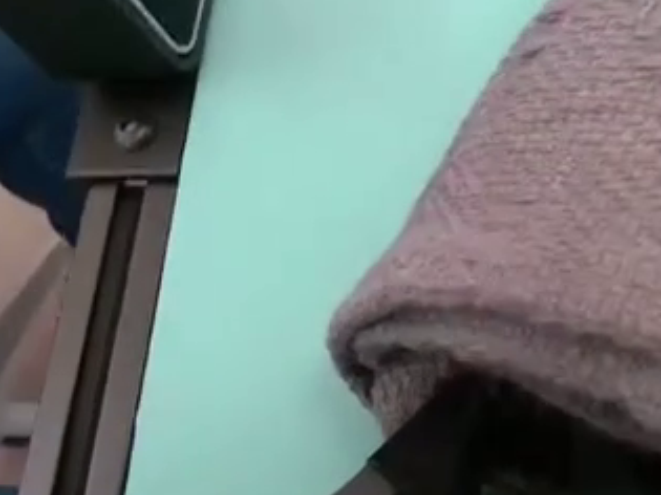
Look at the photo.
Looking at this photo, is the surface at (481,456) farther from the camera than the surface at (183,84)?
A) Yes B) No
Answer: B
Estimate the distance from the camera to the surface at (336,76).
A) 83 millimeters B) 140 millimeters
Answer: B
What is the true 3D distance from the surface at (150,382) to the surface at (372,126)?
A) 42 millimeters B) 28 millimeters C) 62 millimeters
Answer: C
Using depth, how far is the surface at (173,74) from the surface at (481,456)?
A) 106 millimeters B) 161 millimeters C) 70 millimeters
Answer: A
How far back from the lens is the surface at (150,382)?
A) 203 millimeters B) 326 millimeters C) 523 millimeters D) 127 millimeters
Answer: D
